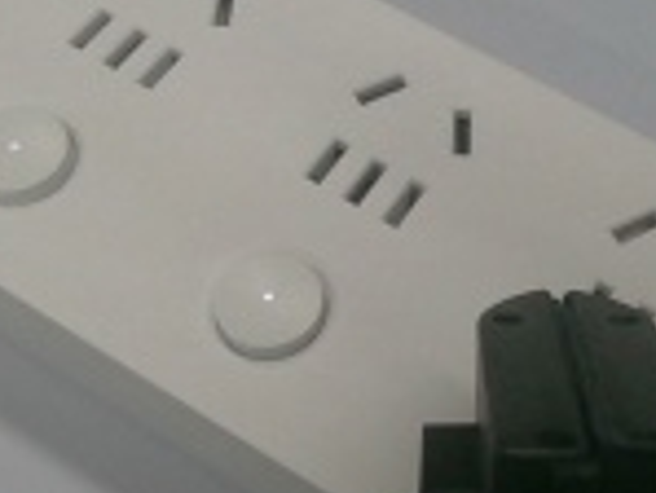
> Estimate how far from the lens the round button near (x=270, y=301) is. Give it in cm. No need to be exact. Return JSON.
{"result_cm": 12}
> Distance of the point at (x=446, y=446) from the lens? Give it in cm. No need to be exact. Return JSON.
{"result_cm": 9}
> Tell me the distance from the camera to the strip near (x=182, y=160). Give it in cm. No need to be exact. Return JSON.
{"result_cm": 14}
> Under 10cm from the camera, the point at (x=534, y=402)? Return JSON.
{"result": true}
> Which of the point at (x=151, y=481) and the point at (x=609, y=468) is at the greater distance from the camera? Return JSON.
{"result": "point at (x=151, y=481)"}
> Check: the point at (x=631, y=11) nearer than 30cm to camera? Return JSON.
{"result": true}
